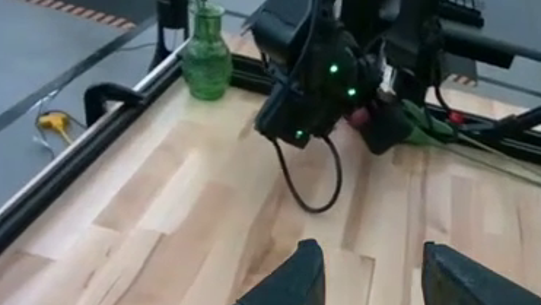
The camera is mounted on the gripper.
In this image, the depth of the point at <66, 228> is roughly 52 centimeters.
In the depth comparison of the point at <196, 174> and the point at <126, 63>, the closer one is the point at <196, 174>.
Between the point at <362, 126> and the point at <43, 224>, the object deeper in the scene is the point at <362, 126>.
